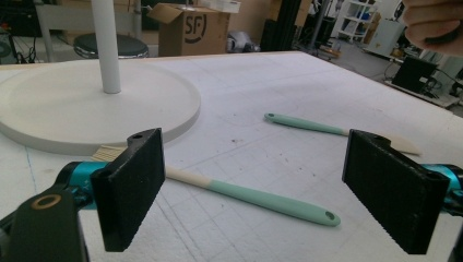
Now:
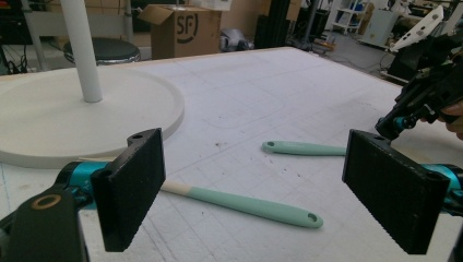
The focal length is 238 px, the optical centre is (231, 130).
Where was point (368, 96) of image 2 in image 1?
[378, 103]
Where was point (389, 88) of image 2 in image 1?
[398, 96]
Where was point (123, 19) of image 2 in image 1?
[133, 16]
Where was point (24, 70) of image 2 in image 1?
[32, 62]
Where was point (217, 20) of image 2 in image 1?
[226, 22]
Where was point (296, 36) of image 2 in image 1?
[302, 42]
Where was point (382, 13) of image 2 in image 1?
[389, 23]
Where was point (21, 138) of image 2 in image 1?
[45, 123]
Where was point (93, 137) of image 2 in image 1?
[114, 126]
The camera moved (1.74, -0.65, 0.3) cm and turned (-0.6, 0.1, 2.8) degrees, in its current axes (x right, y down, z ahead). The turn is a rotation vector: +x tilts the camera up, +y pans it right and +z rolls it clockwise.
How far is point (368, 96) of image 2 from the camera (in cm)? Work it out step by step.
In image 1: (378, 103)
Lens distortion: small
With the camera's turn undone = (378, 103) rotated by (0.6, -0.1, -2.8) degrees = (376, 93)
Disparity in x = 376 − 368 = 8 px, too small to triangulate
Depth ≈ 44.8 cm
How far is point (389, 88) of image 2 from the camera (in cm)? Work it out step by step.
In image 1: (398, 96)
Lens distortion: small
With the camera's turn undone = (398, 96) rotated by (0.6, -0.1, -2.8) degrees = (396, 85)
Disparity in x = 396 − 389 = 7 px, too small to triangulate
Depth ≈ 50.6 cm
